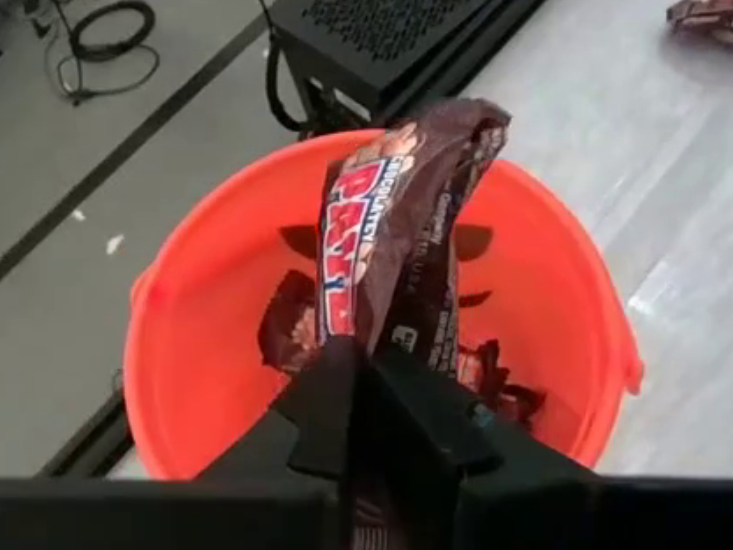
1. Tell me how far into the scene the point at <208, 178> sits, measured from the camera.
The point at <208, 178> lies at roughly 146.0 centimetres from the camera.
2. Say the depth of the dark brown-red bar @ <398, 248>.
Looking through the camera, the dark brown-red bar @ <398, 248> is about 10.6 centimetres away.
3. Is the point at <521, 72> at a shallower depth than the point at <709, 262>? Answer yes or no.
no
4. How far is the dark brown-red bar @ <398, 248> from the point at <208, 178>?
Measured point to point, the dark brown-red bar @ <398, 248> and the point at <208, 178> are 144.0 centimetres apart.
